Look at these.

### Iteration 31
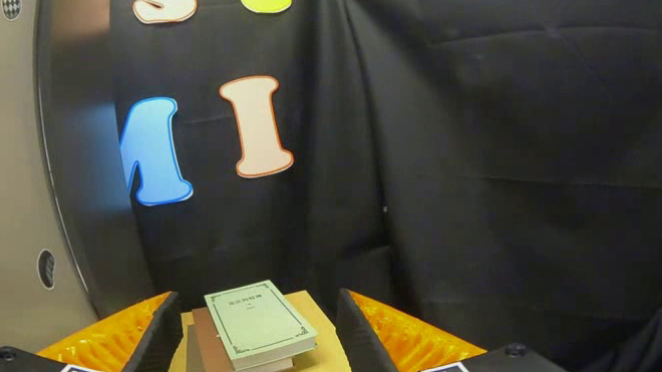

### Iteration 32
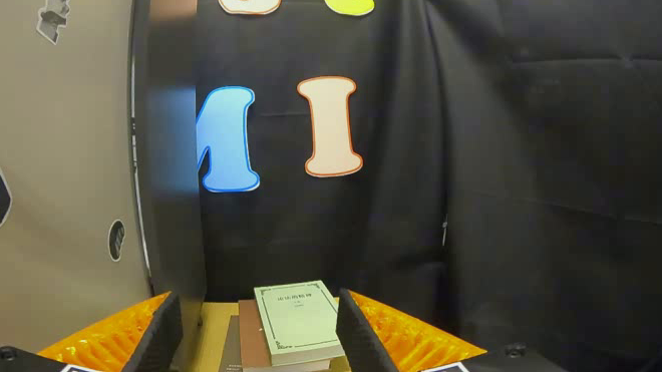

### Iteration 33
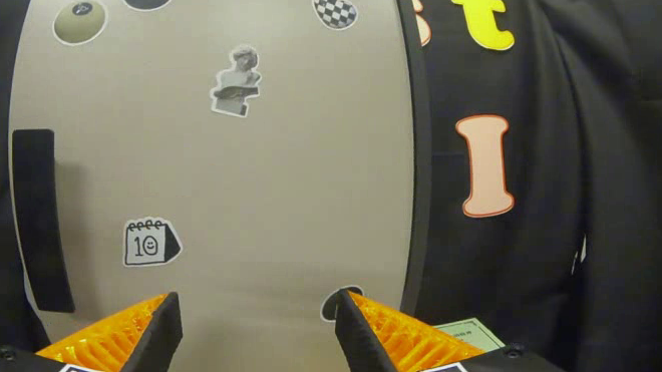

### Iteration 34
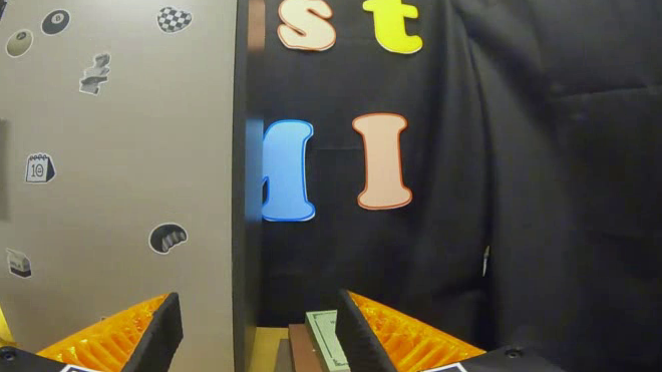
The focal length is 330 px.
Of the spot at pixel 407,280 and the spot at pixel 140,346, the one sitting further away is the spot at pixel 407,280.
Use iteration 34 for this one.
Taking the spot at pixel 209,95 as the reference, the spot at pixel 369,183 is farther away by 57.6 cm.
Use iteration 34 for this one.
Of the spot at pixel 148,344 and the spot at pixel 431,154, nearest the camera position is the spot at pixel 148,344.
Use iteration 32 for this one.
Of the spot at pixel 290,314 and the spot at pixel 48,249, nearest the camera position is the spot at pixel 48,249.
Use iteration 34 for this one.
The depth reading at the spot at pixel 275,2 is 86.9 cm.
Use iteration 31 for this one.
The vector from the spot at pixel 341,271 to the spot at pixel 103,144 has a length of 80.5 cm.
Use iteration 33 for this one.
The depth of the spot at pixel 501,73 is 83.0 cm.
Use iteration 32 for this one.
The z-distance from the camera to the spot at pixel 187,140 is 52.7 cm.
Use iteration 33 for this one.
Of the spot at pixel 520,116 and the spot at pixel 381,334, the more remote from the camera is the spot at pixel 520,116.
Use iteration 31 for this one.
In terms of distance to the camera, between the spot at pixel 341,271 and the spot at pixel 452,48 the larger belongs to the spot at pixel 341,271.
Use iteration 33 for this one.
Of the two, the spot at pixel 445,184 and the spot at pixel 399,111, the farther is the spot at pixel 445,184.
